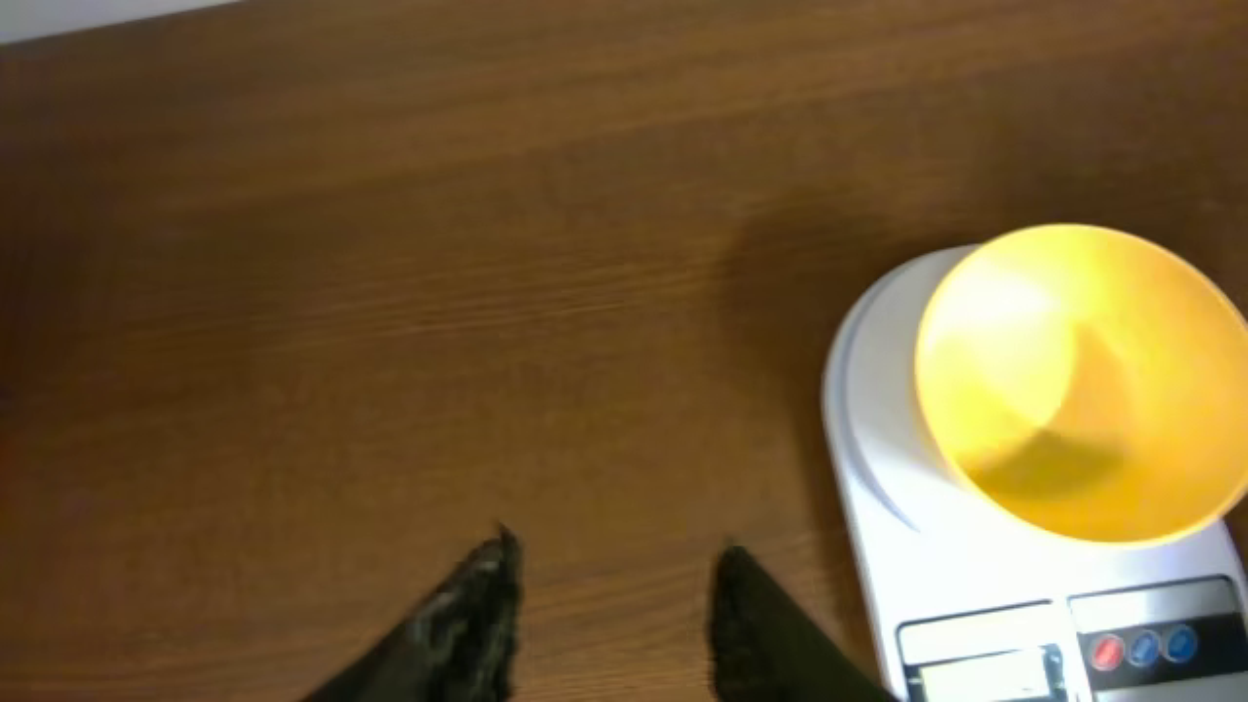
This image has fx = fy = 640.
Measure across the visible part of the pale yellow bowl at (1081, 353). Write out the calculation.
Real size ≈ 11.7 cm
Edges: (1081, 227), (1081, 539)
Apparent size = 539 − 227 = 312 px
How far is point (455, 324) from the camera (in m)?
0.344
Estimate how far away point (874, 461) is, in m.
0.275
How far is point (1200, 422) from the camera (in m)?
0.234
